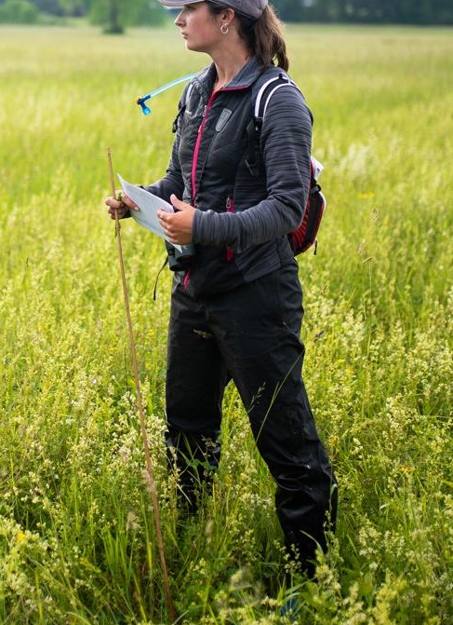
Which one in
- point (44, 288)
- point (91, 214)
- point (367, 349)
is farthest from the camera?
point (91, 214)

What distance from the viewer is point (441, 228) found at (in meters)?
5.37

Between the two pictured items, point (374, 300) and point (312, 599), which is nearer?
point (312, 599)

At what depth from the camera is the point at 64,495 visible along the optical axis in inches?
103

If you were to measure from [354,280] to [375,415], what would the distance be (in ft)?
4.46

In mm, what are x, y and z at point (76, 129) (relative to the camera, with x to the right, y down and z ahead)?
(-1747, -2129, 8716)

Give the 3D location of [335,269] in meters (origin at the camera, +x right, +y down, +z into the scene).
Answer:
(0.65, -0.26, 4.57)

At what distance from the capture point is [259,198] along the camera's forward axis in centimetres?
225

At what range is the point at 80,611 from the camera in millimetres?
2241

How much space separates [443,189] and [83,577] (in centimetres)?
493

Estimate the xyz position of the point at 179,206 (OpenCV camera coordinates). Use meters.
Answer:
(-0.13, -0.29, 2.08)

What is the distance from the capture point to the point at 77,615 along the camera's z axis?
2048 millimetres

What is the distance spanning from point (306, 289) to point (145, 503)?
2.02 m

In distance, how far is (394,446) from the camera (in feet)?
9.66

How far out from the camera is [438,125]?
32.4 feet

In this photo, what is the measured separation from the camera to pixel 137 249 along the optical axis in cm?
493

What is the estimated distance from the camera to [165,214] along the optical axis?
2057mm

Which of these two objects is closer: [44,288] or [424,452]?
[424,452]

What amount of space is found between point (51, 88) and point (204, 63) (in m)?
6.85

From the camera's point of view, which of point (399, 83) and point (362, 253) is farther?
point (399, 83)

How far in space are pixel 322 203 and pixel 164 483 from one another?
3.50 feet

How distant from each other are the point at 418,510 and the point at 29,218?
352cm

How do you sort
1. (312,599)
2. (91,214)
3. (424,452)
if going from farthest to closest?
(91,214) → (424,452) → (312,599)
